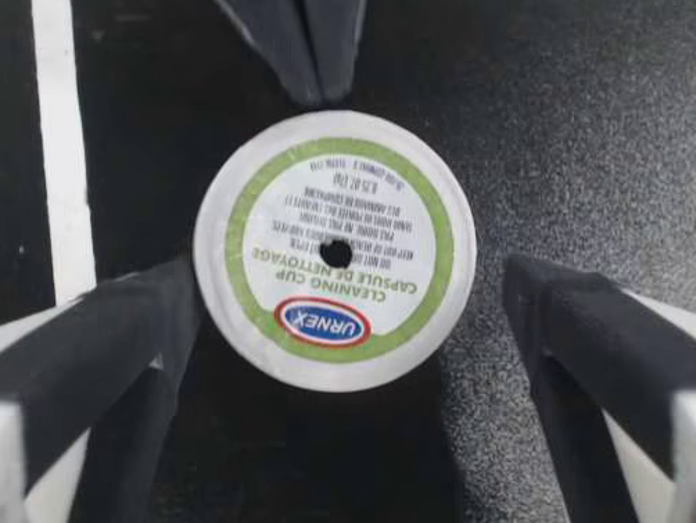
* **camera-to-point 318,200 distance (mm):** 149
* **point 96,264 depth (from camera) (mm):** 188
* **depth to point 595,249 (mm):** 188
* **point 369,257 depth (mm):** 148
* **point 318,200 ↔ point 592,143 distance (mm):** 74
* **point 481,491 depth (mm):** 180
